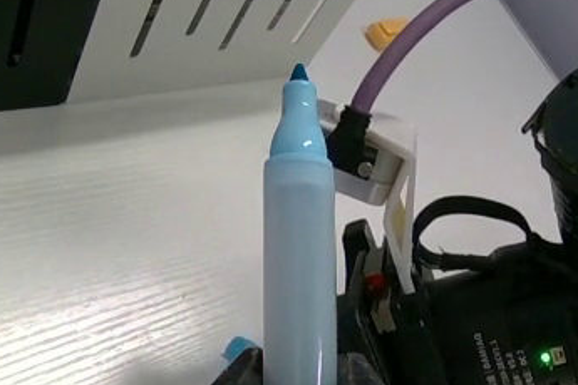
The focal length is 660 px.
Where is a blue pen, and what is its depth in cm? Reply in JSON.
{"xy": [295, 266], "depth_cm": 12.3}
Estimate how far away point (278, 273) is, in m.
0.123
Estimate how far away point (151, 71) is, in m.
0.375
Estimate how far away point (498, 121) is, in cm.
59.9
